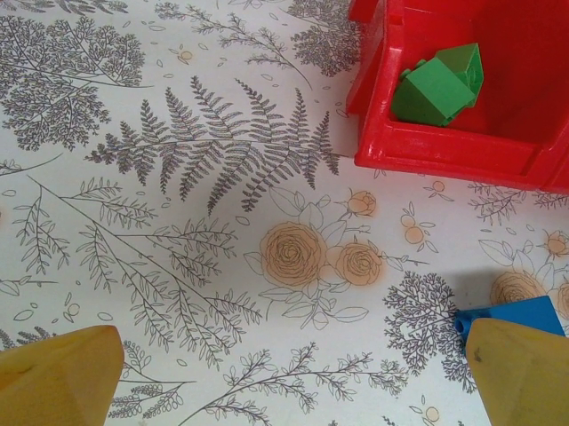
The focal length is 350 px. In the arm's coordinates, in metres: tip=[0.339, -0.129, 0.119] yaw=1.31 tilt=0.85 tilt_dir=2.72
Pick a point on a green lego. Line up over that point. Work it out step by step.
Green lego: at (439, 84)
Where the gripper would land: (261, 346)
Offset right in the picture ≈ 0.109 m
Offset up in the picture ≈ 0.156 m
Picture right, in the arm's axes = (cos(yaw), sin(yaw)) = (cos(1.31), sin(1.31)) = (0.258, 0.966)
Picture up, in the arm's axes = (-sin(yaw), cos(yaw)) = (-0.966, 0.258)
Move = offset right · picture right + offset up · picture up = 0.109 · (0.258, 0.966) + 0.156 · (-0.966, 0.258) = (-0.123, 0.146) m
New position = tip + move = (0.339, -0.129) + (-0.123, 0.146) = (0.216, 0.017) m
Length of the move = √((-0.123)² + 0.146²) = 0.191 m
Lined up to begin with (within 0.02 m)? 0.191 ≥ 0.02, so no
